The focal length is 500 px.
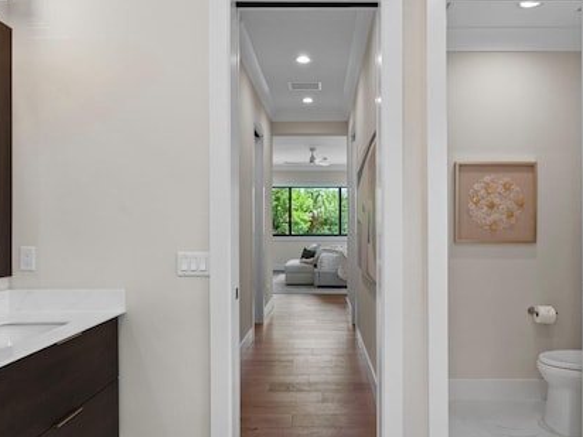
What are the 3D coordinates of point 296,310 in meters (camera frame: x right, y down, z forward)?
(0.08, 1.30, 7.06)

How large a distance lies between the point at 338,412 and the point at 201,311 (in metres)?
1.38

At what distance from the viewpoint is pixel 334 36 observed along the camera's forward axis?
4.07m

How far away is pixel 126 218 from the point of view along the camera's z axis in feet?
7.56

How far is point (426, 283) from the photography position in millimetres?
2205

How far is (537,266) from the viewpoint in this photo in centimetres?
333

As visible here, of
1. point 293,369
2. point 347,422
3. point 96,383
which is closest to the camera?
point 96,383

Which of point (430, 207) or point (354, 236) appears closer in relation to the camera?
point (430, 207)

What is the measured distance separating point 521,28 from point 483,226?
130 centimetres

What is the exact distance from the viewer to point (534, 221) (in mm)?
3325

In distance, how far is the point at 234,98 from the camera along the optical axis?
7.90 ft

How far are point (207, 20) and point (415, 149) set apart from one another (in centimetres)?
109

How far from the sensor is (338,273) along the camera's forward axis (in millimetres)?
8905

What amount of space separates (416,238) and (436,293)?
26 cm

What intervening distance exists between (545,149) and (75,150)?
2.89 metres

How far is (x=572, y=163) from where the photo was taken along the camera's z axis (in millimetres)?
3342

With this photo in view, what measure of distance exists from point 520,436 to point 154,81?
104 inches

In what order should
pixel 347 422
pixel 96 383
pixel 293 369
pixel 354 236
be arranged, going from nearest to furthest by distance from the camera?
1. pixel 96 383
2. pixel 347 422
3. pixel 293 369
4. pixel 354 236

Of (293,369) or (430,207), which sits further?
(293,369)

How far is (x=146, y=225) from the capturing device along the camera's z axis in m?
2.30

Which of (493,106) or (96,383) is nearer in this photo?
(96,383)

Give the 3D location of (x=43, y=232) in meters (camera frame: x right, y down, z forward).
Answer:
(-1.11, 0.07, 2.32)

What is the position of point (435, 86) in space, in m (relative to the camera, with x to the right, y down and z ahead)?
(0.64, -0.58, 2.21)
